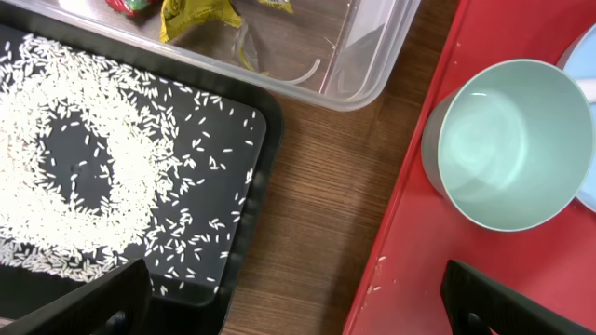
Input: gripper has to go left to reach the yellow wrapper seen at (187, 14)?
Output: Yes
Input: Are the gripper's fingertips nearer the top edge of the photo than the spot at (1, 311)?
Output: Yes
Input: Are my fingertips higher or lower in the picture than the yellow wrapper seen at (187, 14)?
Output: Lower
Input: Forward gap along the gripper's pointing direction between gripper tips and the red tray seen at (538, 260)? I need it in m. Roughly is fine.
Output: 0.14 m
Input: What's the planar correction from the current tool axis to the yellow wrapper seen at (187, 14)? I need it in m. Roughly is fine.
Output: 0.07 m left, then 0.08 m up
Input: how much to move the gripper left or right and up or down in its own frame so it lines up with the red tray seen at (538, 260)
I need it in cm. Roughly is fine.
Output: 22 cm right, then 12 cm down
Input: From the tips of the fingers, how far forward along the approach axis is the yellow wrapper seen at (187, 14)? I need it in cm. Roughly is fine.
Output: 13 cm
